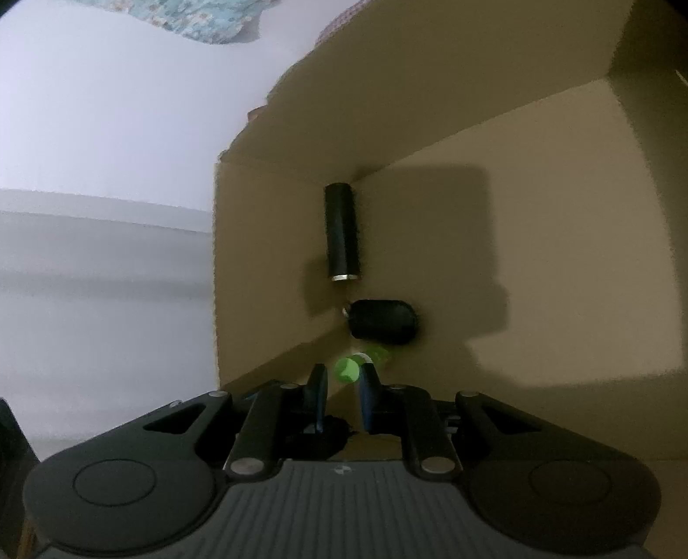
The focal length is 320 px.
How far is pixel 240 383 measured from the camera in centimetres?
18.8

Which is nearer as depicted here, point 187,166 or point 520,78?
point 520,78

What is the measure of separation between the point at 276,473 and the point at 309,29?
1.029 m

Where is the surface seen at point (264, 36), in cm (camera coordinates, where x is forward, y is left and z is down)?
(76.2, 23.6, -73.2)

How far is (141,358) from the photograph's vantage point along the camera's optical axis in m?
0.889

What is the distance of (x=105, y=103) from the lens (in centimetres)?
52.0

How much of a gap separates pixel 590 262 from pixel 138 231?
1060 mm

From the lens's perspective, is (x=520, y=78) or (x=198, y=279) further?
(x=198, y=279)

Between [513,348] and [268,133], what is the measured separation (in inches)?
7.39

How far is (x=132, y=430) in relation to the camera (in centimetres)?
5.9

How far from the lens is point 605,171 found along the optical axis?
0.120 m

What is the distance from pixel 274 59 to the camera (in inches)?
32.36

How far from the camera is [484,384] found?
6.54 inches

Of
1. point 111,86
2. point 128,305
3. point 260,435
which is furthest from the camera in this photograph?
point 128,305

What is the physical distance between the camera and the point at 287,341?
0.712 feet

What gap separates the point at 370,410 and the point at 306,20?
989 mm

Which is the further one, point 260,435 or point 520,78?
point 520,78

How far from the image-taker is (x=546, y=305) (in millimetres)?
145

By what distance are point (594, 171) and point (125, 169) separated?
0.782m

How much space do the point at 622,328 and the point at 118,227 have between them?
109.1 cm

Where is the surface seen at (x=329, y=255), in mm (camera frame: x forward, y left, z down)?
(248, 11, -18)

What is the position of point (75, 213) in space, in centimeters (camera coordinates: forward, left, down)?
(64.9, 72.0, -19.0)

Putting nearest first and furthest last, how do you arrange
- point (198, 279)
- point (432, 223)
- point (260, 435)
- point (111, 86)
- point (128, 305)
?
1. point (260, 435)
2. point (432, 223)
3. point (111, 86)
4. point (128, 305)
5. point (198, 279)
